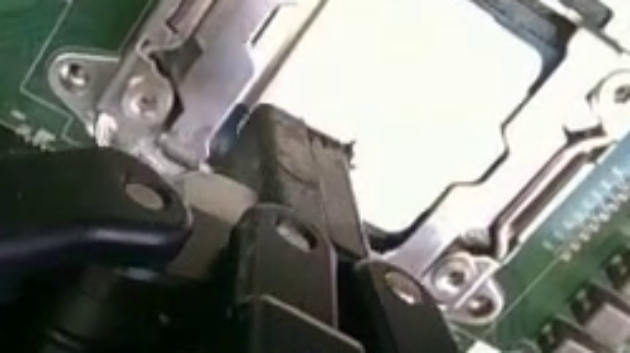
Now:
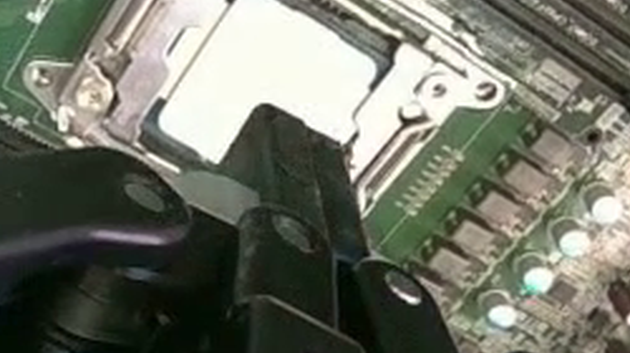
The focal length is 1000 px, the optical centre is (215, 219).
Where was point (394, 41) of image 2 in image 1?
[566, 25]
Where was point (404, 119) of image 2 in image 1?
[570, 133]
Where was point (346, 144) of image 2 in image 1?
[489, 168]
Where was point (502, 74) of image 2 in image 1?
out of view
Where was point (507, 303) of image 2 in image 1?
out of view
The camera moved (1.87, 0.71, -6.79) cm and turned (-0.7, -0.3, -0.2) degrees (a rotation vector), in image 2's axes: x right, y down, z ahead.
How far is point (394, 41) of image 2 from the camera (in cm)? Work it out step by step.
Match in image 1: (566, 25)
Lens distortion: small
With the camera's turn undone = (566, 25) rotated by (0.7, 0.3, 0.2) degrees = (573, 13)
Disparity in x = 573 - 394 = 179 px
Pixels from centre = 573 - 215 = 358 px
Depth = (focal length * move right - pixels from centre * move ahead) / disparity = (1000 * 1.87 - 358 * (-6.79)) / 179 = (1870 - (-2430.82)) / 179 = 4300.82 / 179 = 24.0 cm
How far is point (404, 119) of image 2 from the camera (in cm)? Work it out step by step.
Match in image 1: (570, 133)
Lens distortion: small
With the camera's turn undone = (570, 133) rotated by (0.7, 0.3, 0.2) degrees = (577, 122)
Disparity in x = 577 - 404 = 173 px
Pixels from centre = 577 - 215 = 362 px
Depth = (focal length * move right - pixels from centre * move ahead) / disparity = (1000 * 1.87 - 362 * (-6.79)) / 173 = (1870 - (-2457.98)) / 173 = 4327.98 / 173 = 25.0 cm
